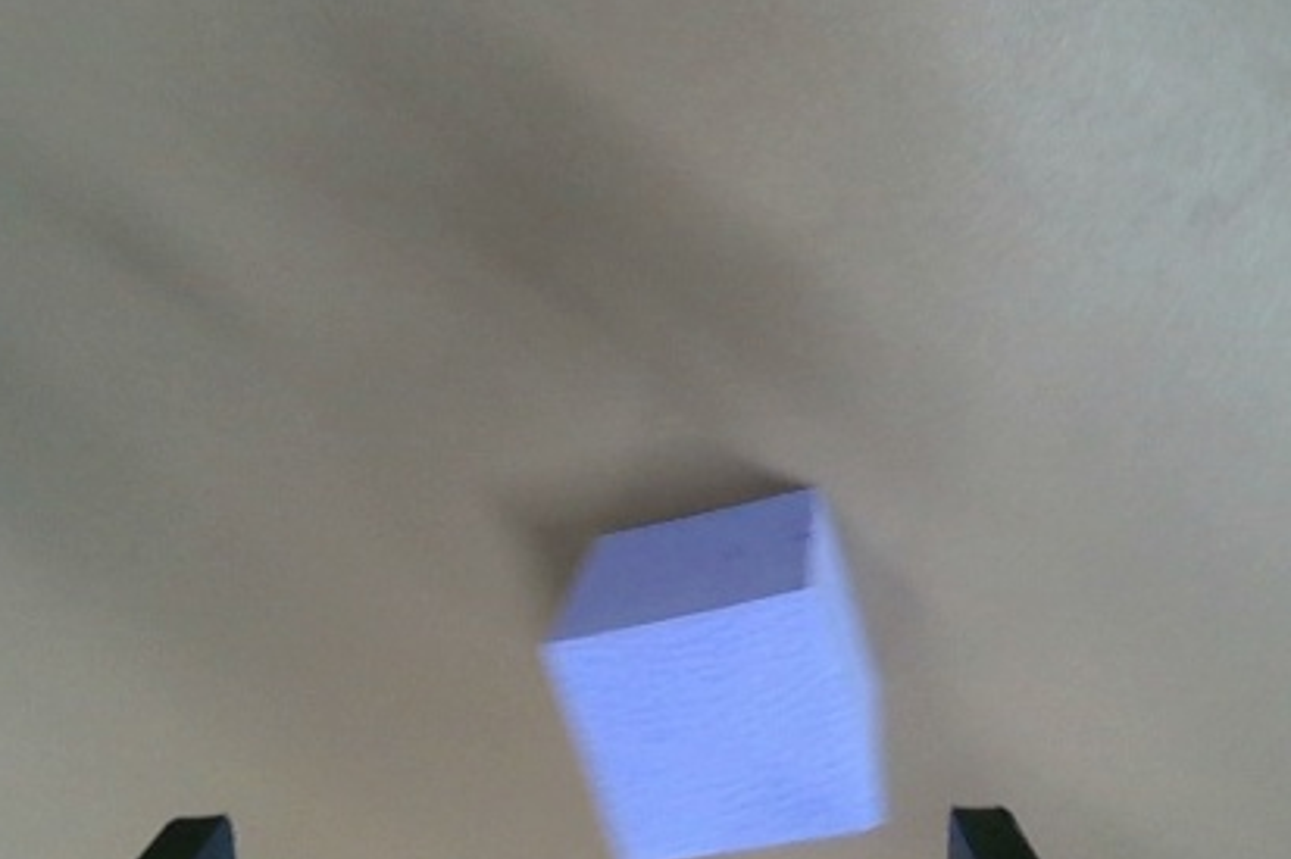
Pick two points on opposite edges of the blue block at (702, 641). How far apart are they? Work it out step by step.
Real size ≈ 7.8 cm
Endpoints: (675, 523), (751, 848)
Size in the image = √((751 − 675)² + (848 − 523)²) = 334 px
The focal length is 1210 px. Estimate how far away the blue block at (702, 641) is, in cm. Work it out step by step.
Distance = focal length × real size / size in the image = 1210 × 7.8 / 334 = 28.3 cm
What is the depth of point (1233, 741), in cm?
30.9
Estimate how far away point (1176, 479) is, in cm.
29.1
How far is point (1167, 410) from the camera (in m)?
0.286
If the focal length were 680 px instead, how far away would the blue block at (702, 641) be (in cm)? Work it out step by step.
Distance = focal length × real size / size in the image = 680 × 7.8 / 334 = 15.9 cm
